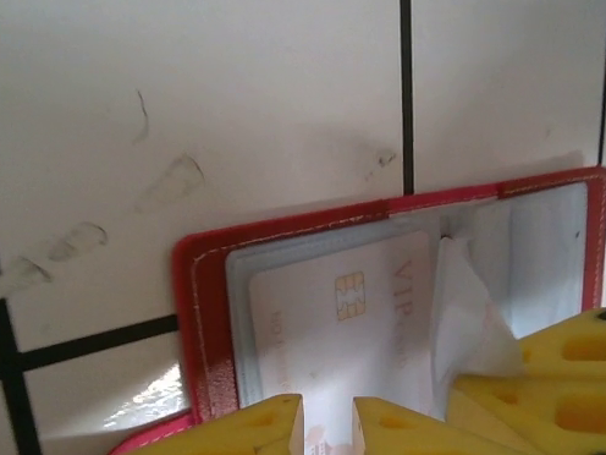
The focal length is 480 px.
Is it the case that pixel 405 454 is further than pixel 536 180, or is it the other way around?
pixel 536 180

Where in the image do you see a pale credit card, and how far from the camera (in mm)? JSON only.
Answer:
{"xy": [324, 313], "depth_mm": 123}

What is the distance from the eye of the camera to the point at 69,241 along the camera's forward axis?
0.304 ft

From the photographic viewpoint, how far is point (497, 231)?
0.151 meters

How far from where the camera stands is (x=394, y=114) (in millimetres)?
128

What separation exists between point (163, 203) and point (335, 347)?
58mm

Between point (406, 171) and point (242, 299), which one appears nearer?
point (242, 299)

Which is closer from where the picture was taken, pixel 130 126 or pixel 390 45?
pixel 130 126

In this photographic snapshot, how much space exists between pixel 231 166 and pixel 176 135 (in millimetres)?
14

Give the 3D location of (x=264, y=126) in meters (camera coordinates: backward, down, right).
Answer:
(-0.110, -0.023, -0.009)

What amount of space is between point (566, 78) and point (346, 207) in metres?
0.101

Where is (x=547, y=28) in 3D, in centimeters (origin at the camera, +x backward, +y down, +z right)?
(-15.5, -6.5, 8.0)

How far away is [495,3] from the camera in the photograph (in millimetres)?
141

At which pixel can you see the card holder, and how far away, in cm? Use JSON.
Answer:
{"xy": [208, 313], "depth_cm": 10.7}

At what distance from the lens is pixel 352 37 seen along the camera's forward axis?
118 mm

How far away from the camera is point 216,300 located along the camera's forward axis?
108 mm

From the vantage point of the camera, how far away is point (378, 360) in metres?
0.135

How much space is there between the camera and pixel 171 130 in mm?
99

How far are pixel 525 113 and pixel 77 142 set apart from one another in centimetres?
13.3

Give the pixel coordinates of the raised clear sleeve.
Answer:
(464, 313)
